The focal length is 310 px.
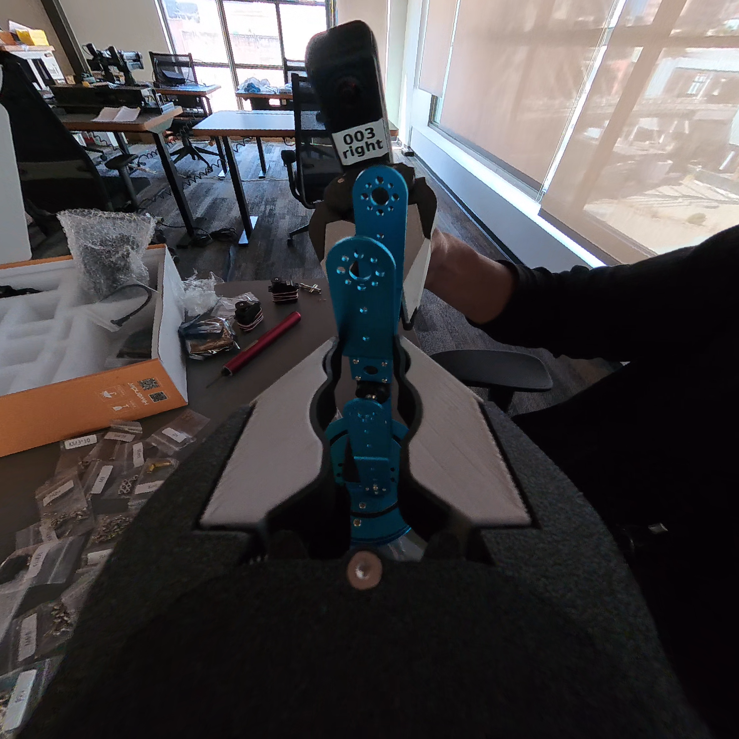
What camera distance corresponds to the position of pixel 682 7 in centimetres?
126.5

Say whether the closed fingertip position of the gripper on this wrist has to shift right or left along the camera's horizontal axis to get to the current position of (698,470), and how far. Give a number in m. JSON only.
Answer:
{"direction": "right", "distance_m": 0.299}

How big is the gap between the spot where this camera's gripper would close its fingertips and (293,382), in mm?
60

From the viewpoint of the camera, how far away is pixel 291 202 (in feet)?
10.143

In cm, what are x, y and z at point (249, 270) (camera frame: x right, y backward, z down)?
(-83.0, -214.1, -68.7)

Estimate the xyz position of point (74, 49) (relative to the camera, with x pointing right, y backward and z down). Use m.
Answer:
(-3.872, -4.064, -4.190)

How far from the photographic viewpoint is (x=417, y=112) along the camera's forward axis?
4443 mm

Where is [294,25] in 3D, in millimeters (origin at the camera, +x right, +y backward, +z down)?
(-1054, -4345, -4814)

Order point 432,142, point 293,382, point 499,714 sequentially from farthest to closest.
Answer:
point 432,142, point 293,382, point 499,714

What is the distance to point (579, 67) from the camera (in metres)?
1.723

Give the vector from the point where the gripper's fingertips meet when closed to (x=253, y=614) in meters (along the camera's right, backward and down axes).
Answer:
(-0.017, 0.106, 0.051)

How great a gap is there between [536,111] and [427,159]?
2206mm

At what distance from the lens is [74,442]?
367mm

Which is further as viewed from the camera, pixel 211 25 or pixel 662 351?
pixel 211 25

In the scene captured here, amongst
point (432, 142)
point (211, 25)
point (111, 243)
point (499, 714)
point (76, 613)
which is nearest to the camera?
point (499, 714)

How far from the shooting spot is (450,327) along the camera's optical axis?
5.864 feet

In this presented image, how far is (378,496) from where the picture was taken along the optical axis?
10.54 inches

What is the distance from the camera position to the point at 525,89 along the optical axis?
2.159m

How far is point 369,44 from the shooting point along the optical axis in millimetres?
179

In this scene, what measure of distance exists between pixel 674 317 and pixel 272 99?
4388mm

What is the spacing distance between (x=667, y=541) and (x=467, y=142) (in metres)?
3.756

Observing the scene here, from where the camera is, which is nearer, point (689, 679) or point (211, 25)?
point (689, 679)

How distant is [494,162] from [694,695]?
10.498ft

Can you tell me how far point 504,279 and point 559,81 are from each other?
2426 mm

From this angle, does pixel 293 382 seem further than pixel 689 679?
No

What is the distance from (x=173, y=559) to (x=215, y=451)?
0.084 feet

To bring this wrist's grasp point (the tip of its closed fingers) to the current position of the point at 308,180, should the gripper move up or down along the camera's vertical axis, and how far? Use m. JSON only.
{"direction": "up", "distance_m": 1.193}
